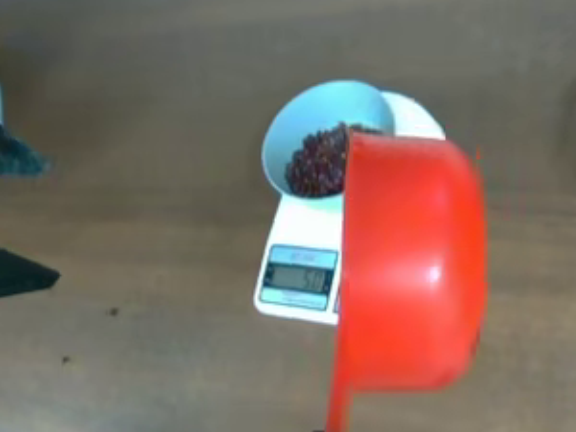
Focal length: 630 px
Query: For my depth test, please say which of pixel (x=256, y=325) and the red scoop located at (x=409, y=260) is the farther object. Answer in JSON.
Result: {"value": "pixel (x=256, y=325)"}
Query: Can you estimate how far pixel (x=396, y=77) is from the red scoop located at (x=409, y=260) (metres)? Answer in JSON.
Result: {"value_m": 0.573}
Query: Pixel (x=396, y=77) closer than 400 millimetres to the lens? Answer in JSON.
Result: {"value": false}
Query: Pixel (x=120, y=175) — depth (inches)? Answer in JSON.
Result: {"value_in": 29.1}
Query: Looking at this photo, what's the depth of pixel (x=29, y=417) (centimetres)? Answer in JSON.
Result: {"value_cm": 62.6}
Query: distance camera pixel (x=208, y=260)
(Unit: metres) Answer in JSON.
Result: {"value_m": 0.630}
